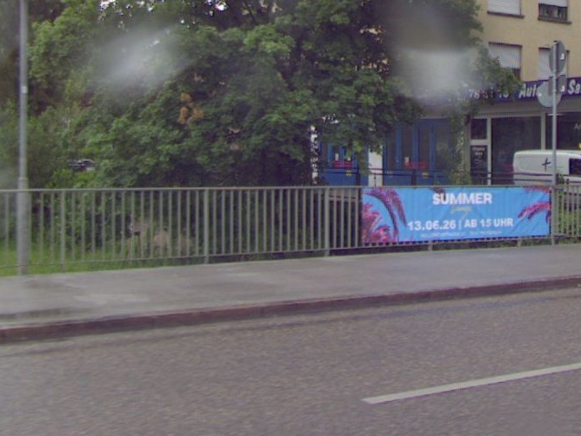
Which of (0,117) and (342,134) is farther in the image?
(0,117)

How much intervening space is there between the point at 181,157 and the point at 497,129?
85.0ft

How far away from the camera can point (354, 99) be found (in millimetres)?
19734

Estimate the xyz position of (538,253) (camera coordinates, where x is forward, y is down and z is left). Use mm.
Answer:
(12617, 488, -3629)

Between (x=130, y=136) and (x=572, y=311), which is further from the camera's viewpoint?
(x=130, y=136)

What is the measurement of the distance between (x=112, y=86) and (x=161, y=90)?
126 inches

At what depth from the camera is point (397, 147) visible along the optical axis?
124ft

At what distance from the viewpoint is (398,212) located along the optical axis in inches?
530

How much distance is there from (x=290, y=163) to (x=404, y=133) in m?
12.3

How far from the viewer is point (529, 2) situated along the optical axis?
36.6 meters

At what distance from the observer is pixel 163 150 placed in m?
19.4

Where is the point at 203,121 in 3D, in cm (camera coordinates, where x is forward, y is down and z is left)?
(1921, -210, 197)

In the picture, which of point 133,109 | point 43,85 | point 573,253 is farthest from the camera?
point 43,85

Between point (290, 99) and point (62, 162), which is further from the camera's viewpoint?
point (62, 162)

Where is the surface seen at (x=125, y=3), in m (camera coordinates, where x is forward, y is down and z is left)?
(24.70, -6.04, 4.84)

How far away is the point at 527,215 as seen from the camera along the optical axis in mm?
14909

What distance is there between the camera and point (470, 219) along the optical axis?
14251 mm

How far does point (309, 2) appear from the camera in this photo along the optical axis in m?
20.3

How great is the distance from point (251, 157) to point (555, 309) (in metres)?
14.8

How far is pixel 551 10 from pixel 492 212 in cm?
2587

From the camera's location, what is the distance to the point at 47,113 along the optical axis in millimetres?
43416

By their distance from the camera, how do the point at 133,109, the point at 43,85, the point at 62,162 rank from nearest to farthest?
the point at 133,109 → the point at 62,162 → the point at 43,85

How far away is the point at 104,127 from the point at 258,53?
18.0ft
